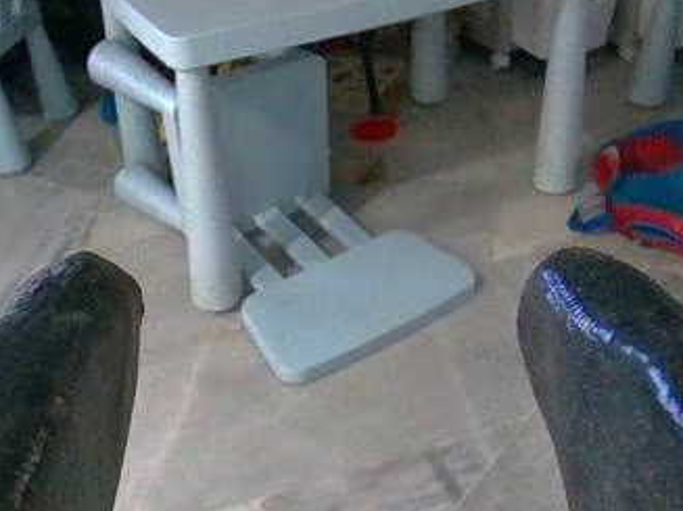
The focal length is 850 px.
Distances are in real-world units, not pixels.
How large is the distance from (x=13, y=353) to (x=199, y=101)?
43.35 inches

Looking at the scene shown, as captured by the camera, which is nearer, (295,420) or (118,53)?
(295,420)

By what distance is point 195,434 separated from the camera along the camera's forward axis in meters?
1.118

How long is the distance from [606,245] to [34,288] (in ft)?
4.597

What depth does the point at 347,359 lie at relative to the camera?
1.205 m

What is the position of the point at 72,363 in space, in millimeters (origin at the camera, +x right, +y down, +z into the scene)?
(-23, 9, 71)

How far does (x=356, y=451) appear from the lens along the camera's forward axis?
3.567ft

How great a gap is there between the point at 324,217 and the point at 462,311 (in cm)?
29.8

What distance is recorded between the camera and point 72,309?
0.260 ft

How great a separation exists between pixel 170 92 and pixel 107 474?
4.066 ft

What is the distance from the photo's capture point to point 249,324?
4.118 ft

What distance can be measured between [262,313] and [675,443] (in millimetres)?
1206

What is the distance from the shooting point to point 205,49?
1.101m

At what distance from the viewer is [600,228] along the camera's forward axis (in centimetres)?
143.1

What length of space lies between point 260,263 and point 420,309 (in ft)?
0.900

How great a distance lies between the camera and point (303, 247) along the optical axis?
1.385 m

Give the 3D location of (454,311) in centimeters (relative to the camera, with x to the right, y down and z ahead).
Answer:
(16.4, 8.4, 128.7)

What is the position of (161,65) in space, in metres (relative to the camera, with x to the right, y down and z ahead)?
(-0.302, -0.317, 1.388)

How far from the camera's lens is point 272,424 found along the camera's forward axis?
112.5 centimetres
